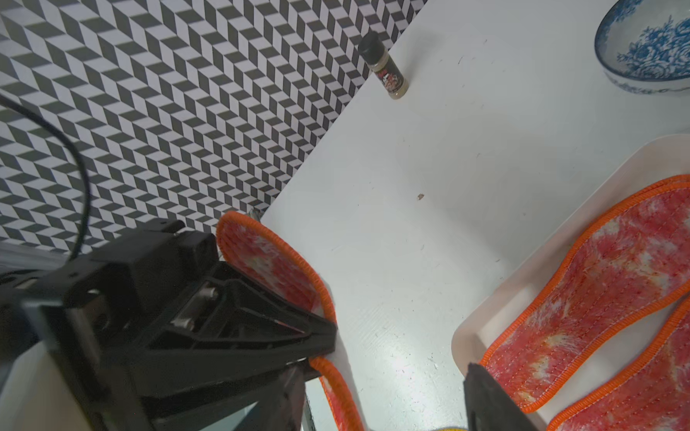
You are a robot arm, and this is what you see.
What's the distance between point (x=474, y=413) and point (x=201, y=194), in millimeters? 664 mm
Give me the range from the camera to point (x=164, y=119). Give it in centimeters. 51.3 cm
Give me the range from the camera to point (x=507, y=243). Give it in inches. 11.3 in
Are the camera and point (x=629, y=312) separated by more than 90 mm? yes
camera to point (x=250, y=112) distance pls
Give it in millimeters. 567 mm
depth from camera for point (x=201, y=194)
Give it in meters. 0.621 m
